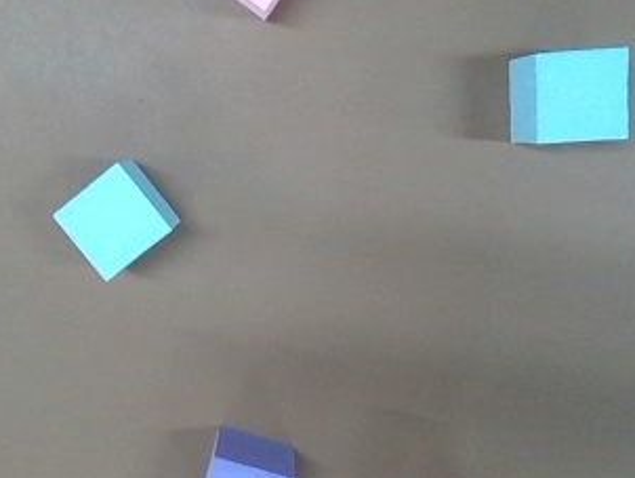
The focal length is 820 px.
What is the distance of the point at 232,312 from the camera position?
2.055 feet

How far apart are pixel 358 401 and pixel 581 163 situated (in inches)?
9.59

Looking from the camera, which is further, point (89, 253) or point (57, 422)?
point (57, 422)

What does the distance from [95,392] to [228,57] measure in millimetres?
279

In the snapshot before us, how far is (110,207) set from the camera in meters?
0.550

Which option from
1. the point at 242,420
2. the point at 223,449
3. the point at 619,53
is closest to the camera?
the point at 619,53

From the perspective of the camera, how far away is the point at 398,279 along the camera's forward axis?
2.066 ft

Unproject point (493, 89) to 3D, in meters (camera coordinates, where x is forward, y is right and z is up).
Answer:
(0.615, 0.126, 0.109)

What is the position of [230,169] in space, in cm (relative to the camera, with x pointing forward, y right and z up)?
(61.2, -6.7, 5.2)

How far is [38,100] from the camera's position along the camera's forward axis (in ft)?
1.956

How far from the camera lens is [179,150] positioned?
0.607 metres

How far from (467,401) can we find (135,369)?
259 mm

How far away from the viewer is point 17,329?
24.36 inches

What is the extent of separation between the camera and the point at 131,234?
55.4 cm

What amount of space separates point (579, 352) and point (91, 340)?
0.375 metres

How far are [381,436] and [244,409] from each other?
109mm

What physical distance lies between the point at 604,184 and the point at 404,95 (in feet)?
0.529

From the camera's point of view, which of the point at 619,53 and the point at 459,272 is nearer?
the point at 619,53

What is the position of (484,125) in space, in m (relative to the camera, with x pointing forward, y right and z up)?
(0.618, 0.121, 0.083)

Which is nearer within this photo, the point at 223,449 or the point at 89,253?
the point at 89,253

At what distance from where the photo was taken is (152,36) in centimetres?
59.5

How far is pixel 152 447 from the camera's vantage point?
2.092 ft

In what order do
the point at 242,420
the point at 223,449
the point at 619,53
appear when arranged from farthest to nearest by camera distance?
the point at 242,420 > the point at 223,449 > the point at 619,53
